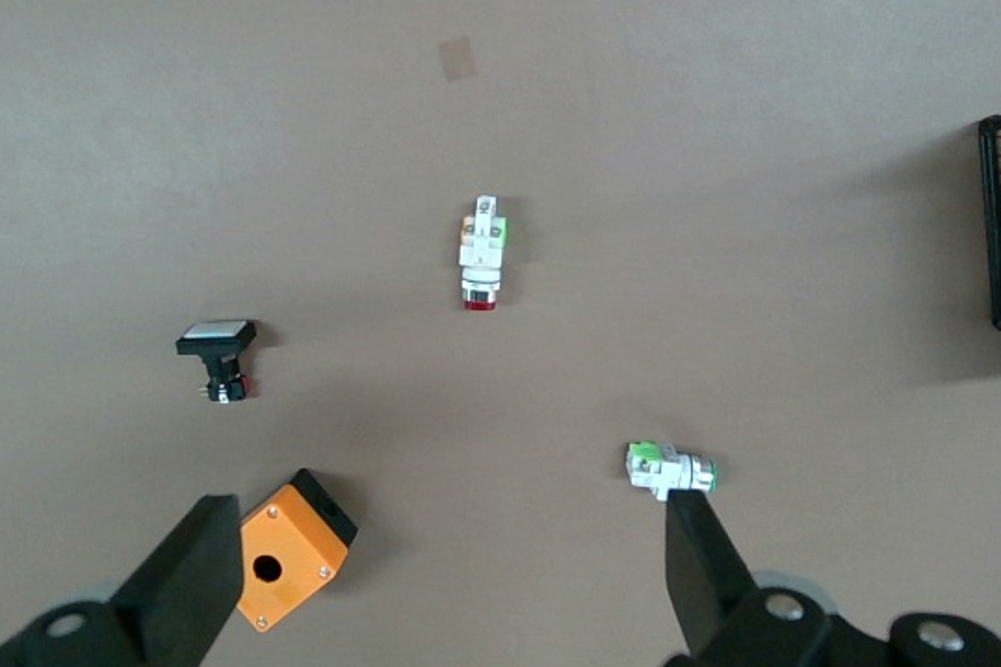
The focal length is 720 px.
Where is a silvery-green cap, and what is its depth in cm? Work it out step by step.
Pixel: (669, 472)
Edge pixels: (626, 470), (715, 470)
Span in pixels = 715 - 626 = 89 px
True span ≈ 6.7 cm
Distance = focal length × true span / span in pixels = 720 × 6.7 / 89 = 54.2 cm
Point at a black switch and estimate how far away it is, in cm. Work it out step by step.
Pixel: (216, 350)
Edge pixels: (215, 322), (215, 402)
Span in pixels = 402 - 322 = 80 px
True span ≈ 6.3 cm
Distance = focal length × true span / span in pixels = 720 × 6.3 / 80 = 56.7 cm
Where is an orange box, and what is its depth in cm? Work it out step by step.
Pixel: (285, 552)
Edge pixels: (251, 513), (316, 592)
Span in pixels = √((316 - 251)² + (592 - 513)²) = 102 px
True span ≈ 7.3 cm
Distance = focal length × true span / span in pixels = 720 × 7.3 / 102 = 51.5 cm
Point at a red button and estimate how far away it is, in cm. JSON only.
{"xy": [481, 257], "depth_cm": 51.3}
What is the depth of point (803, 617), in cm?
10.1
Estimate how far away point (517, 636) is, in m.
0.580
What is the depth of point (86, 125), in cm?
55.6
